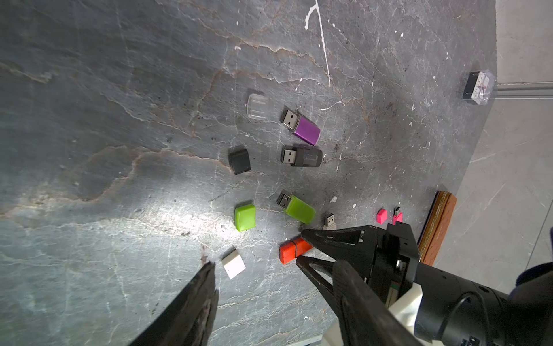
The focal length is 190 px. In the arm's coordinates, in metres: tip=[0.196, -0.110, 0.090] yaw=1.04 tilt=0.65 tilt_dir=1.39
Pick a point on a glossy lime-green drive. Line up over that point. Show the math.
Glossy lime-green drive: pixel (298, 209)
Spot straight below the gripper: (219, 210)
Gap right in the picture ≈ 0.079 m
Gap up in the picture ≈ -0.020 m
Picture right, in the arm's axes = (cos(yaw), sin(yaw)) = (cos(1.04), sin(1.04)) = (0.506, 0.862)
Picture up, in the arm's axes = (-sin(yaw), cos(yaw)) = (-0.862, 0.506)
Move = gap right · picture right + gap up · picture up = 0.079 · (0.506, 0.862) + (-0.020) · (-0.862, 0.506) = (0.057, 0.058) m
Target = tip + move = (0.196, -0.110) + (0.057, 0.058) = (0.253, -0.052) m
Distance to move = √(0.057² + 0.058²) = 0.081 m
Already lined up (within 0.02 m)? 0.081 ≥ 0.02, so no
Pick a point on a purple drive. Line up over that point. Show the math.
Purple drive: pixel (304, 129)
Spot straight below the gripper: (219, 210)
Gap right in the picture ≈ 0.081 m
Gap up in the picture ≈ 0.057 m
Picture right, in the arm's axes = (cos(yaw), sin(yaw)) = (cos(1.04), sin(1.04)) = (0.506, 0.862)
Picture up, in the arm's axes = (-sin(yaw), cos(yaw)) = (-0.862, 0.506)
Move = gap right · picture right + gap up · picture up = 0.081 · (0.506, 0.862) + 0.057 · (-0.862, 0.506) = (-0.008, 0.099) m
Target = tip + move = (0.196, -0.110) + (-0.008, 0.099) = (0.188, -0.011) m
Distance to move = √((-0.008)² + 0.099²) = 0.099 m
Already lined up (within 0.02 m)? 0.099 ≥ 0.02, so no
